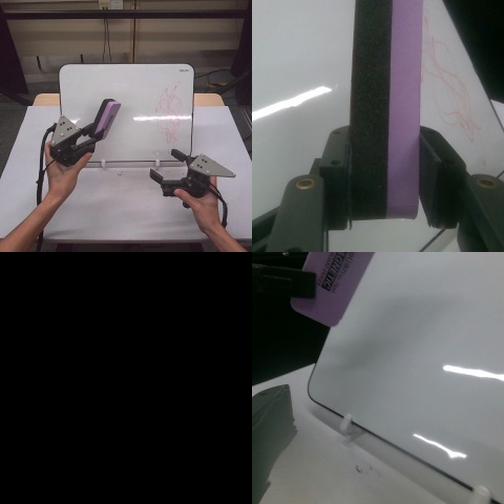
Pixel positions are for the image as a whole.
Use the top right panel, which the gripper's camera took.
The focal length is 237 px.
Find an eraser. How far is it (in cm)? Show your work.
Location: (385, 109)
Endpoints: (351, 109), (419, 110)
Span in pixels = sqrt((419 - 351)**2 + (110 - 109)**2) = 68 px
Actual span ~ 2.6 cm
Distance from the camera = focal length * actual span / span in pixels = 237 * 2.6 / 68 = 9.1 cm
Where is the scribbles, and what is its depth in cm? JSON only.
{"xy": [450, 93], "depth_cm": 29.8}
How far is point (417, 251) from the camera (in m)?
0.226
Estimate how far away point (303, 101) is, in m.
0.205
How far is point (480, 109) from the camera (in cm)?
32.1
